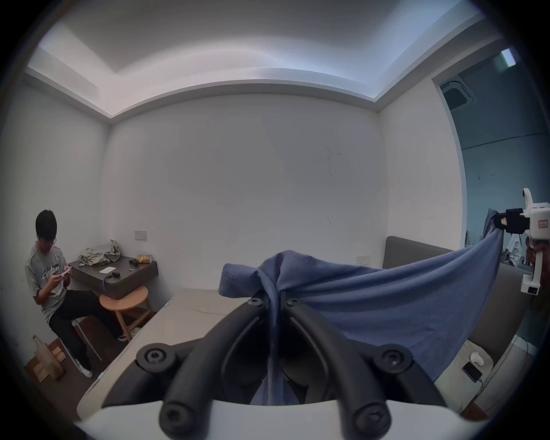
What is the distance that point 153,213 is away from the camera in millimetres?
1253

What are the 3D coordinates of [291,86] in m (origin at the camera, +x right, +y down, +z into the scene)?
(0.147, -1.198, 1.120)

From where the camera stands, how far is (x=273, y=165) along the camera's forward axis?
129.2 centimetres

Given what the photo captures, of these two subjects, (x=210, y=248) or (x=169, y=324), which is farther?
(x=210, y=248)

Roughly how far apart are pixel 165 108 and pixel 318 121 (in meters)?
1.568

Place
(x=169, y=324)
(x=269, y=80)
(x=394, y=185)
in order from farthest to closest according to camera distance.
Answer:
(x=394, y=185), (x=269, y=80), (x=169, y=324)

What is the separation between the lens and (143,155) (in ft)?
3.940

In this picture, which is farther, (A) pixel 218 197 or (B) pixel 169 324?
(A) pixel 218 197

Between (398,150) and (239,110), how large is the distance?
1522 millimetres

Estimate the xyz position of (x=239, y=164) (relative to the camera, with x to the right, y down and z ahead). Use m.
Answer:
(-0.296, -0.463, 1.275)

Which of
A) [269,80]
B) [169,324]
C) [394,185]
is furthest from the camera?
[394,185]

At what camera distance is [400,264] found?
1.126 m

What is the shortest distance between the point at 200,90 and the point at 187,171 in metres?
0.797

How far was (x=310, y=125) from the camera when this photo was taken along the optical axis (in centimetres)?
128.0

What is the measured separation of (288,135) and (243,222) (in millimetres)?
834

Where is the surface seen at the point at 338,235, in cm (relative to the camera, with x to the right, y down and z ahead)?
(55.6, 12.8, 136.8)

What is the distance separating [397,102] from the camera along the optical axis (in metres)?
0.995

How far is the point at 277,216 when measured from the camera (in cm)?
132.4

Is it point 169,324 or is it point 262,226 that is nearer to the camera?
point 169,324

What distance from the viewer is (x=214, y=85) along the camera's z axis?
3.480ft

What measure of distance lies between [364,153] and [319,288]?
162.2cm

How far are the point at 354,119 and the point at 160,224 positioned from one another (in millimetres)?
2123

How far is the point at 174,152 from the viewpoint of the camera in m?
1.227
